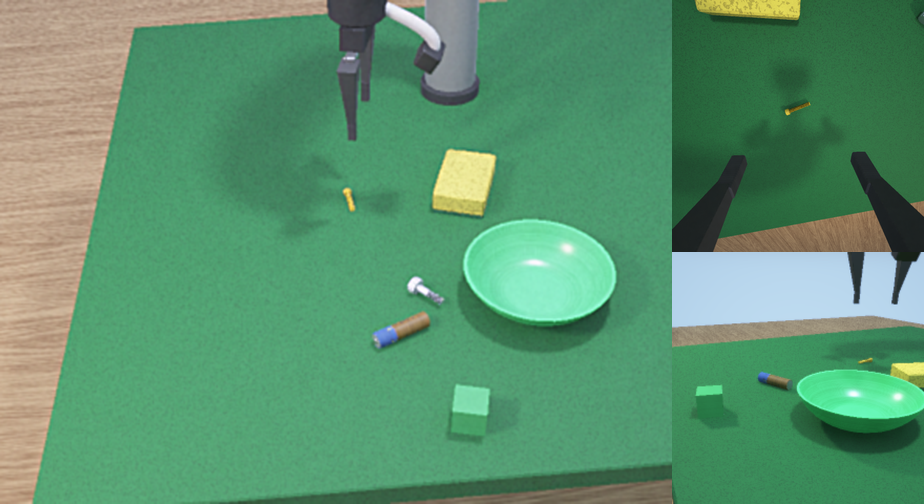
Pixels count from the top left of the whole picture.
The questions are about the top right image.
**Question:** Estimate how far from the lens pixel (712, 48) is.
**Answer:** 18.7 centimetres

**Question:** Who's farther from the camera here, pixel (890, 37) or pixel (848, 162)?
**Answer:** Pixel (848, 162)

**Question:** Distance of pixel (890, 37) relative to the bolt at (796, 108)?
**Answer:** 15.2 centimetres

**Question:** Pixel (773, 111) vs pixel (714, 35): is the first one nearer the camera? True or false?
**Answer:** False

